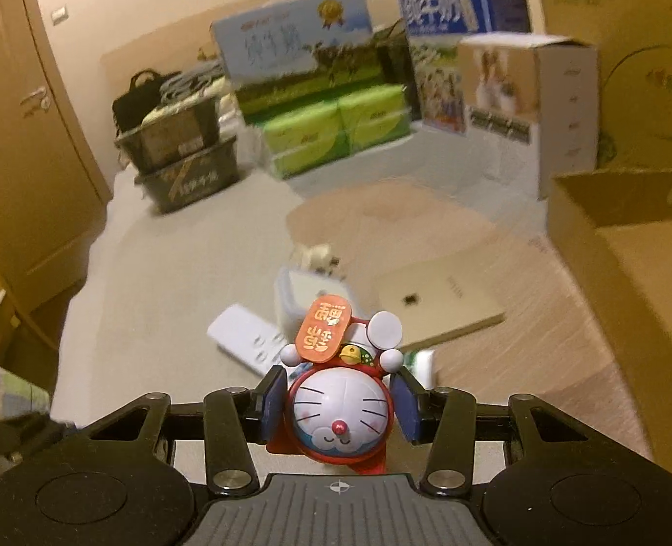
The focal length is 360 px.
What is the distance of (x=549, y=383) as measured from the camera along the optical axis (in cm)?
20.4

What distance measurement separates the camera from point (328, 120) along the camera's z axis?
1.841 feet

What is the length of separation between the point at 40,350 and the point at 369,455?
1.456m

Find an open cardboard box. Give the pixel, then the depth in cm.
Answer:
(633,262), 25.8 cm

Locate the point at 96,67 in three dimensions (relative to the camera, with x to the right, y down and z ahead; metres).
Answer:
(-1.081, -0.942, 1.194)

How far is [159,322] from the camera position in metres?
0.360

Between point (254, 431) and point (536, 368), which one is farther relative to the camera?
point (536, 368)

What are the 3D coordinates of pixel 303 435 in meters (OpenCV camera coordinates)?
(-0.011, 0.056, 0.117)

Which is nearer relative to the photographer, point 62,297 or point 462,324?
point 462,324

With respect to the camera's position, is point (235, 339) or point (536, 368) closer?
point (536, 368)

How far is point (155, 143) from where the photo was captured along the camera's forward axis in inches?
21.36

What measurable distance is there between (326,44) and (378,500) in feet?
2.163

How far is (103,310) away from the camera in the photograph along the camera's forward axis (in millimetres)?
412

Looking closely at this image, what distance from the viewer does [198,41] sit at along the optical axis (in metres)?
1.315

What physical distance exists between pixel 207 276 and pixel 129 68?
1459 mm

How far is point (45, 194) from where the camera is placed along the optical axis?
4.420 feet

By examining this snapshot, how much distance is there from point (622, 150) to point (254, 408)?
495 millimetres

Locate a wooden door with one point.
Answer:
(12, 144)

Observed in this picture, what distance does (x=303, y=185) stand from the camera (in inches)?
21.28
